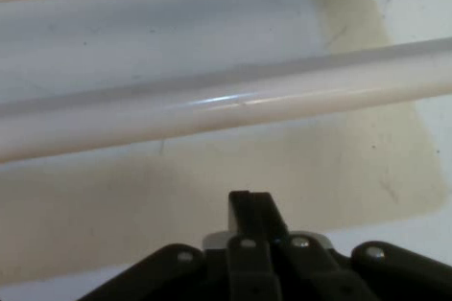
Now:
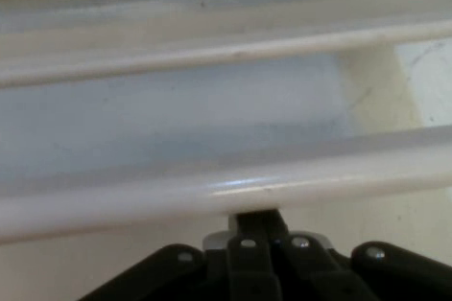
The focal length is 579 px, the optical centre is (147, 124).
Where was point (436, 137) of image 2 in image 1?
[405, 52]
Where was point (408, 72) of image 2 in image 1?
[383, 10]
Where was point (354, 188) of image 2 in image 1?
[327, 102]
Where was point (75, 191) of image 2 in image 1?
[57, 111]
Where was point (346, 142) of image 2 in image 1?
[320, 59]
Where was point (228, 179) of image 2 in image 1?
[206, 96]
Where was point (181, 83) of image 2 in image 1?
[161, 27]
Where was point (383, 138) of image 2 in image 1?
[355, 55]
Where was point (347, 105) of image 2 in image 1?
[324, 44]
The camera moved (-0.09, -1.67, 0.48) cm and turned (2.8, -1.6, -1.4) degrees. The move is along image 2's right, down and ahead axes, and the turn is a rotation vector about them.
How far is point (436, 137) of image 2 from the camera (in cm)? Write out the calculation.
Match in image 1: (405, 52)
Lens distortion: small
Corrected for the turn = (405, 52) rotated by (-2.8, 1.6, 1.4) degrees = (425, 86)
Shift in y = 86 - 137 = -51 px
Pixels from centre = 86 - 124 = -38 px
Depth = (focal length * move down - pixels from centre * move ahead) / shift = (579 * (-1.67) - (-38) * 0.48) / (-51) = (-966.93 - (-18.24)) / (-51) = -948.69 / (-51) = 18.6 cm
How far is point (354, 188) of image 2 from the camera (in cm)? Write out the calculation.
Match in image 1: (327, 102)
Lens distortion: small
Corrected for the turn = (327, 102) rotated by (-2.8, 1.6, 1.4) degrees = (345, 135)
Shift in y = 135 - 188 = -53 px
Pixels from centre = 135 - 124 = 11 px
Depth = (focal length * move down - pixels from centre * move ahead) / shift = (579 * (-1.67) - 11 * 0.48) / (-53) = (-966.93 - 5.28) / (-53) = -972.21 / (-53) = 18.3 cm
